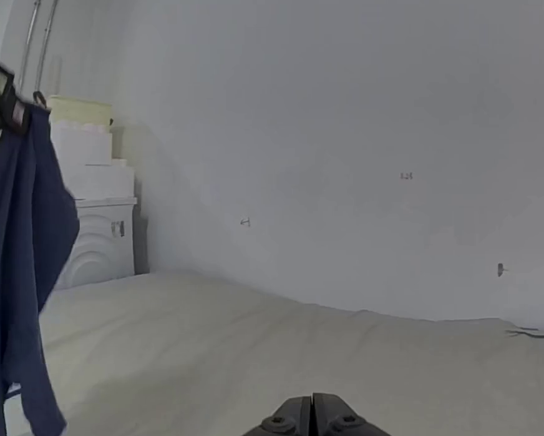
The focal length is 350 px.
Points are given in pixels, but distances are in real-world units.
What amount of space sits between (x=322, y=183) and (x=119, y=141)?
1.278 m

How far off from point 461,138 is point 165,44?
1511mm

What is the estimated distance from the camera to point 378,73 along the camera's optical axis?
1154mm

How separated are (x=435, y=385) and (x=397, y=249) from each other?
59.2 cm

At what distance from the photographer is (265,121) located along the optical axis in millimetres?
1398

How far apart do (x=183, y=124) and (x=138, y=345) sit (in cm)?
112.5

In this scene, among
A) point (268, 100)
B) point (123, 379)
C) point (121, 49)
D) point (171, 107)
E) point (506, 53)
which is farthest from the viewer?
point (121, 49)

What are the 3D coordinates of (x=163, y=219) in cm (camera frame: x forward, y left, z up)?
(172.8, 54.0, -0.3)

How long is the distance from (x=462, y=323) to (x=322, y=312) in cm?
45.1

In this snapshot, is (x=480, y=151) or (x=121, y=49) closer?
(x=480, y=151)

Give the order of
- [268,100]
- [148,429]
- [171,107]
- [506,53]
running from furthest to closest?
[171,107]
[268,100]
[506,53]
[148,429]

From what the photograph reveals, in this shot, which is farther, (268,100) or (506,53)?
(268,100)

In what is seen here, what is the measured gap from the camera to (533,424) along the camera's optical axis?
16.35 inches

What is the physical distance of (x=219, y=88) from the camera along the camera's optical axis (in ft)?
4.974

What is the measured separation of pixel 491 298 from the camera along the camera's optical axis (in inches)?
38.48

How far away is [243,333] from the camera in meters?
0.914

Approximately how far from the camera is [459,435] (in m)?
0.438

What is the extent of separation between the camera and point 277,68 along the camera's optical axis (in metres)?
1.362

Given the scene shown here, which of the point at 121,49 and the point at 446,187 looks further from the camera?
the point at 121,49

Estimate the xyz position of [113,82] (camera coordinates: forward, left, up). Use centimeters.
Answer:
(195.7, 98.0, 82.4)

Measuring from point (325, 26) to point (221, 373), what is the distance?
1.241 meters

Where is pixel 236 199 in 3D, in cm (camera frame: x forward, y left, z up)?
(148.5, 15.1, 7.8)

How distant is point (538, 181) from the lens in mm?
895
